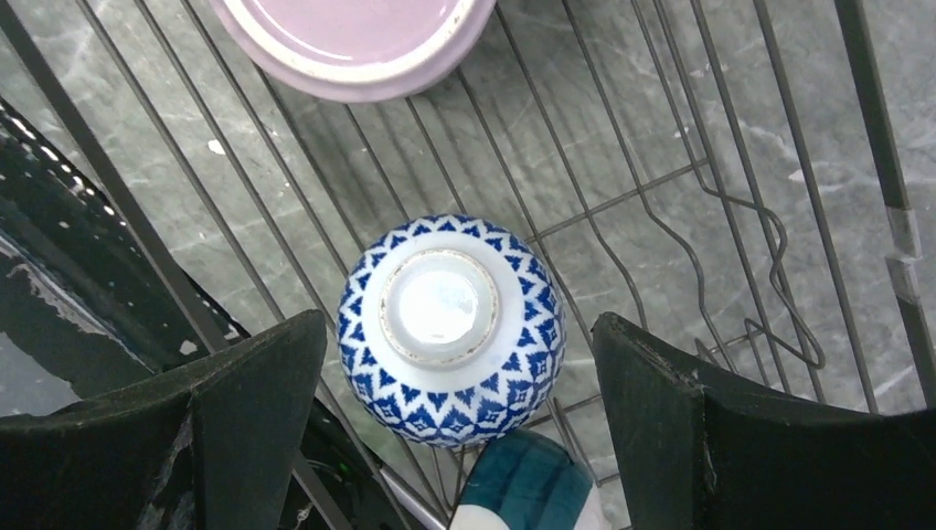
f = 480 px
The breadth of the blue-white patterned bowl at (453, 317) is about 10.1 cm.
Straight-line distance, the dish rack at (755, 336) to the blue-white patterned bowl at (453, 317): 21.6 cm.
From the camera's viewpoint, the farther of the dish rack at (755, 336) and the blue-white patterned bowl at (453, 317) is the dish rack.
